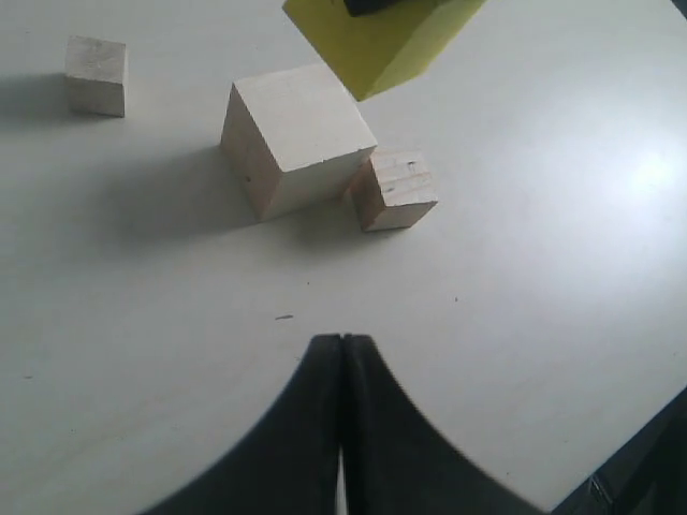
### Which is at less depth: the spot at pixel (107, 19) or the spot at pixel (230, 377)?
the spot at pixel (230, 377)

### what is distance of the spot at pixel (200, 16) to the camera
~19.0 in

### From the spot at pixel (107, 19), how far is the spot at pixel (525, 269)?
~16.6 in

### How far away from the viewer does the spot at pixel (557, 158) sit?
~21.9 in

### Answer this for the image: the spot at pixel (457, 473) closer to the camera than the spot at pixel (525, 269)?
yes

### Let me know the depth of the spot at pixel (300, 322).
~15.4 in

